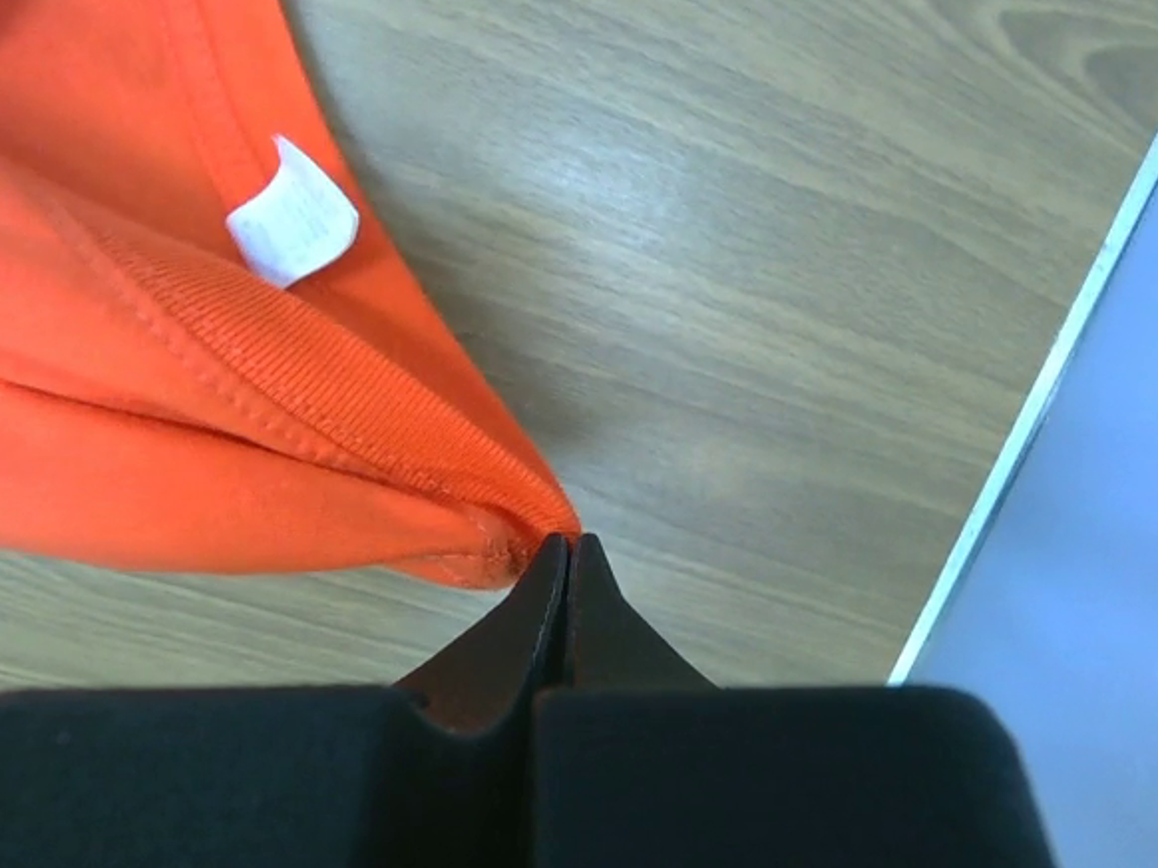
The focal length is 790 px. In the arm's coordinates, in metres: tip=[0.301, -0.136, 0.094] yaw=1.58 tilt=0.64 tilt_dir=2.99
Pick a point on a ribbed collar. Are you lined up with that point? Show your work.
Ribbed collar: pixel (341, 393)
Going straight down, the gripper lands at: (561, 503)
Offset right in the image ≈ -0.048 m
Offset up in the image ≈ 0.025 m
Image right, in the arm's axes = (cos(yaw), sin(yaw)) = (cos(1.58), sin(1.58)) = (-0.009, 1.000)
Image up, in the arm's axes = (-sin(yaw), cos(yaw)) = (-1.000, -0.009)
Move = offset right * image right + offset up * image up = -0.048 * (-0.009, 1.000) + 0.025 * (-1.000, -0.009) = (-0.025, -0.048) m
New position = tip + move = (0.301, -0.136) + (-0.025, -0.048) = (0.276, -0.184) m
Length of the move = sqrt((-0.025)^2 + (-0.048)^2) = 0.054 m
Lined up (within 0.02 m)? 0.054 >= 0.02, so no
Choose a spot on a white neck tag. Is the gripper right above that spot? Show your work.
White neck tag: pixel (293, 210)
Going straight down, the gripper lands at: (561, 503)
Offset right in the image ≈ -0.061 m
Offset up in the image ≈ 0.066 m
Image right, in the arm's axes = (cos(yaw), sin(yaw)) = (cos(1.58), sin(1.58)) = (-0.009, 1.000)
Image up, in the arm's axes = (-sin(yaw), cos(yaw)) = (-1.000, -0.009)
Move = offset right * image right + offset up * image up = -0.061 * (-0.009, 1.000) + 0.066 * (-1.000, -0.009) = (-0.065, -0.062) m
New position = tip + move = (0.301, -0.136) + (-0.065, -0.062) = (0.236, -0.198) m
Length of the move = sqrt((-0.065)^2 + (-0.062)^2) = 0.090 m
Lined up (within 0.02 m)? 0.090 >= 0.02, so no
